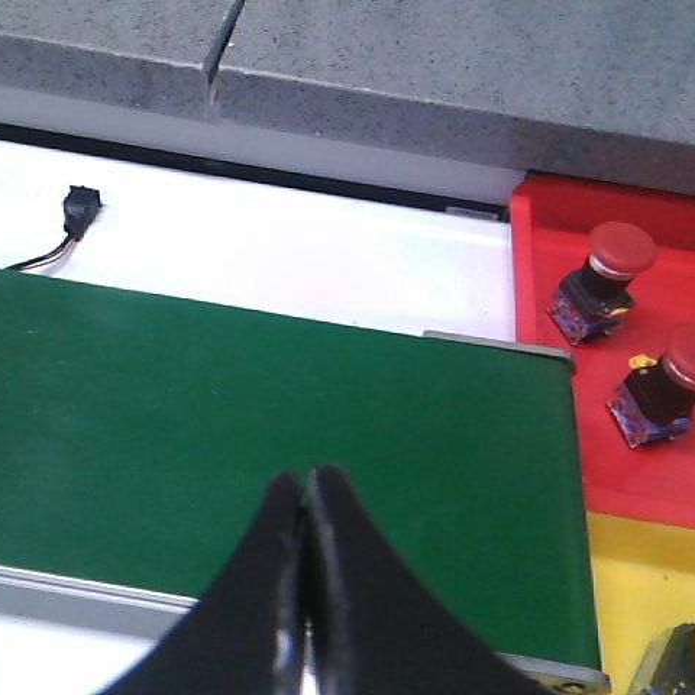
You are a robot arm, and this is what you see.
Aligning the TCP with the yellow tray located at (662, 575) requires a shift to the right.
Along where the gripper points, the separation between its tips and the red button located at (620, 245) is 11.7 inches.
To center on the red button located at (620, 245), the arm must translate right.
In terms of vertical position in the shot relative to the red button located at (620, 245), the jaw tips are further down.
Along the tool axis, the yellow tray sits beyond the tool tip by 8.0 inches.
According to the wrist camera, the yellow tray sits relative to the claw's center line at 6.9 inches down.
